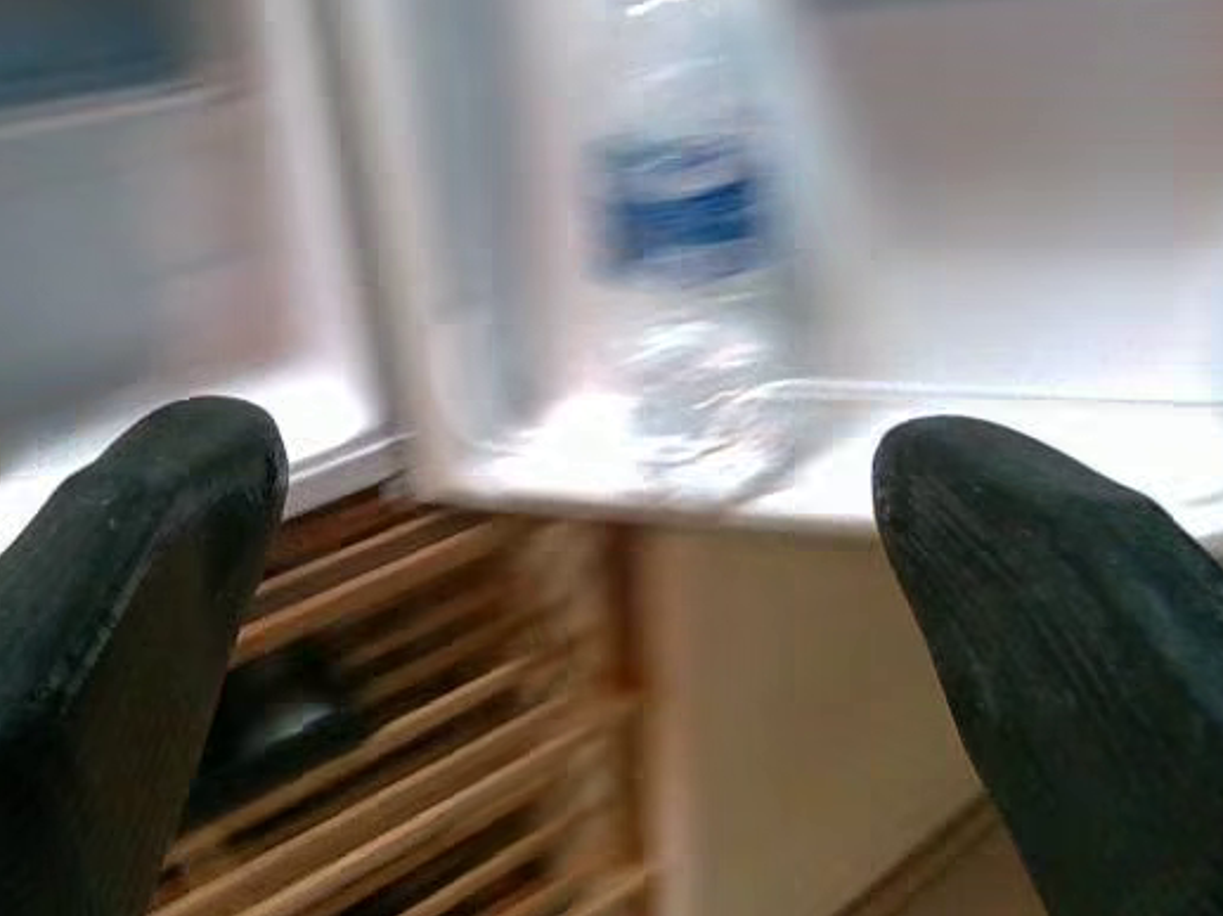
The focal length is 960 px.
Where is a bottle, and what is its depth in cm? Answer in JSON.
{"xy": [689, 261], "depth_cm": 36.3}
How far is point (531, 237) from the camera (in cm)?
37.6
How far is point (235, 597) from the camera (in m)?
0.086
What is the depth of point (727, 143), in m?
0.343
